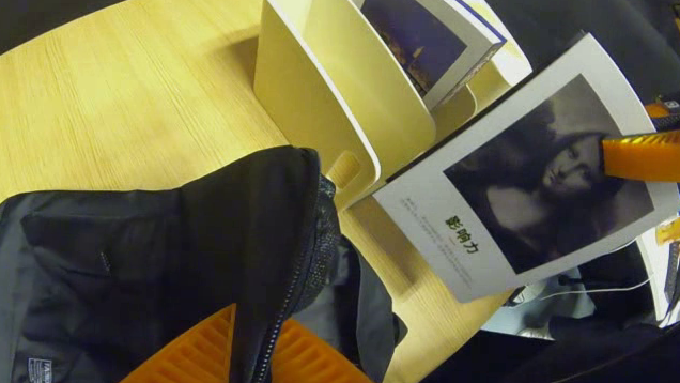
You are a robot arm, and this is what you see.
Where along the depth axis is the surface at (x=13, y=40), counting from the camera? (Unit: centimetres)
30.8 cm

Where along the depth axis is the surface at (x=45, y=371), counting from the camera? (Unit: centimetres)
19.3 cm

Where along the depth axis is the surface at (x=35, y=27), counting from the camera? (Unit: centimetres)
32.5 cm

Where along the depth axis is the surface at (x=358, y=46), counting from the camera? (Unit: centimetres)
34.0 cm

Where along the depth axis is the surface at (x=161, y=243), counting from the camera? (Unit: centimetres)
29.7 cm

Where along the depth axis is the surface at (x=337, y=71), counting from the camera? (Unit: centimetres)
39.6 cm

